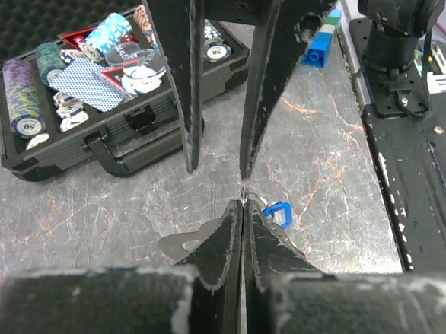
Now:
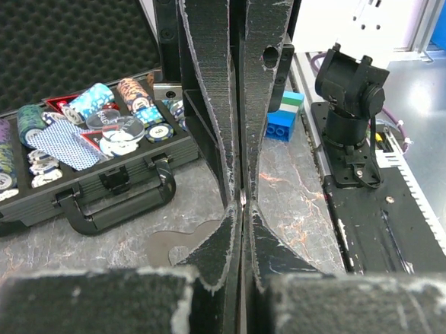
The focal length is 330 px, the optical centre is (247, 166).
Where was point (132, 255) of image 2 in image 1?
[165, 195]
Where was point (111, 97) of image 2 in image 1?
[128, 28]
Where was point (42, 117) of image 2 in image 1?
[60, 56]
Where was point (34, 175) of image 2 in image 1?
[61, 118]
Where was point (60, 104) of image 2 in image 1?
[77, 40]
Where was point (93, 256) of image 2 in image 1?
[128, 197]
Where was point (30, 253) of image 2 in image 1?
[70, 195]
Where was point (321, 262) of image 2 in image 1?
[359, 199]
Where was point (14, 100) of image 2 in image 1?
[31, 38]
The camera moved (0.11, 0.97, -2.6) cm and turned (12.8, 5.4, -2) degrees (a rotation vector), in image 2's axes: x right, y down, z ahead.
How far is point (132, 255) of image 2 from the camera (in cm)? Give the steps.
Match in image 1: (165, 195)
Lens distortion: small
Without the rotation = (165, 195) rotated by (-12.8, -5.4, 2) degrees = (124, 270)
Disparity in y = 270 − 255 = 15 px
Pixels from centre = 270 − 166 = 104 px
Depth = (focal length × move down − pixels from centre × move ahead) / disparity = (330 × 0.97 − 104 × (-2.6)) / 15 = (320.1 − (-270.4)) / 15 = 590.5 / 15 = 39.4 cm
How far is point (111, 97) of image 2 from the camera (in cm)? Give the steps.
Match in image 1: (128, 28)
Lens distortion: small
Without the rotation = (128, 28) rotated by (-12.8, -5.4, 2) degrees = (104, 101)
Disparity in x = 104 − 111 = -7 px, too small to triangulate
Estimated depth ≈ 52.4 cm
